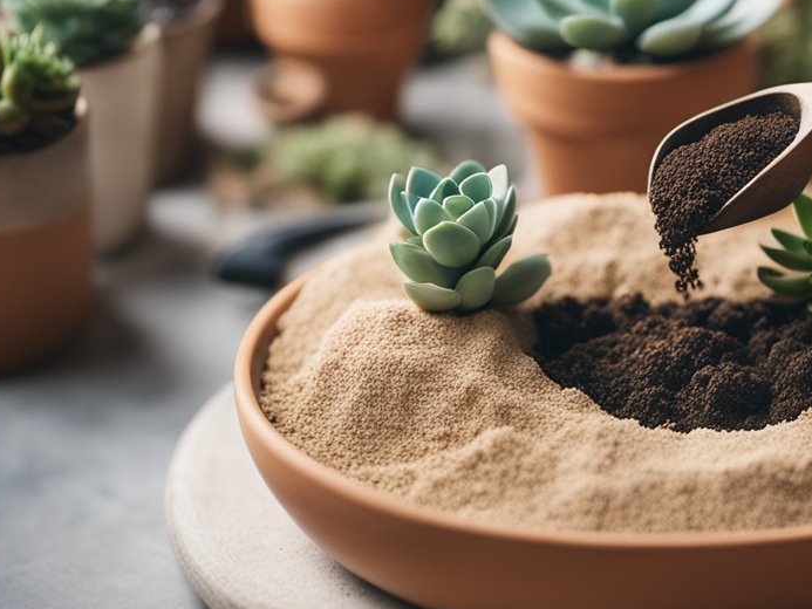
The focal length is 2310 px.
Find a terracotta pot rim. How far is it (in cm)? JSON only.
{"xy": [675, 544], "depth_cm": 82.1}
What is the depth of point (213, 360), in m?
1.130
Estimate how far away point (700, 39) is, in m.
1.156
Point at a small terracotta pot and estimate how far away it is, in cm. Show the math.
Position in the image: (609, 110)
Edge pixels: (524, 122), (755, 84)
Apparent size = sqrt((755 - 524)**2 + (122 - 84)**2) = 234 px
True size ~ 11.8 cm
Depth = focal length * true size / apparent size = 2310 * 11.8 / 234 = 116.5 cm
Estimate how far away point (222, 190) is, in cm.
129.8
